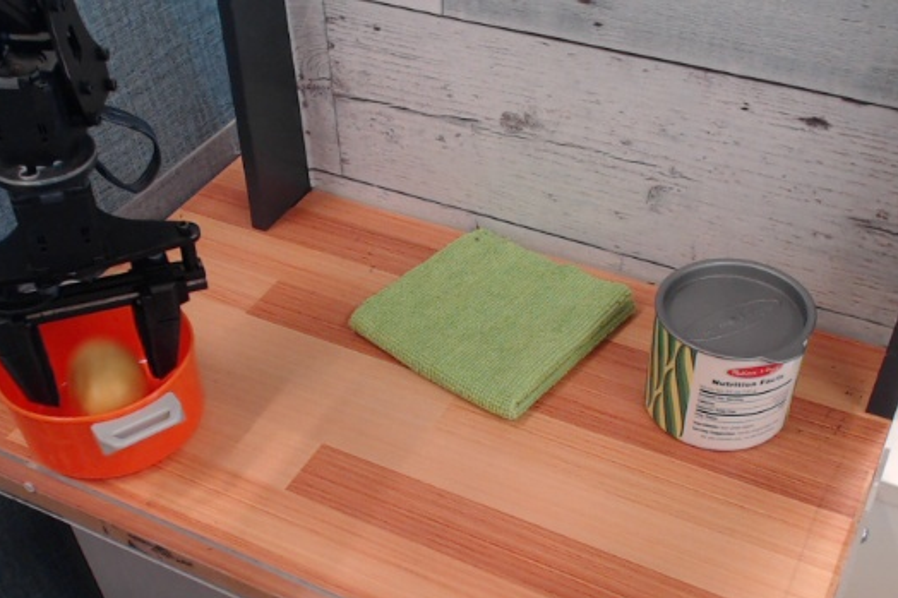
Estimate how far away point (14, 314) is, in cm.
41.4
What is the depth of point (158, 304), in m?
0.430
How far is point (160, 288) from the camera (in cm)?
42.6
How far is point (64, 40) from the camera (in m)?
0.343
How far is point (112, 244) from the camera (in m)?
0.419
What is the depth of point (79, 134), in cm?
38.3
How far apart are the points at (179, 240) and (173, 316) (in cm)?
3.3
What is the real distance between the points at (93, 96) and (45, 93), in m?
0.022
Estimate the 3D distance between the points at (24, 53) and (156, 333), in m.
0.121
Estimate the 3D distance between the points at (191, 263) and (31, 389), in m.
0.085
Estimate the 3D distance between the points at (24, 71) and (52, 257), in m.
0.073
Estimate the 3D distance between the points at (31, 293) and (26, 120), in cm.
8.5
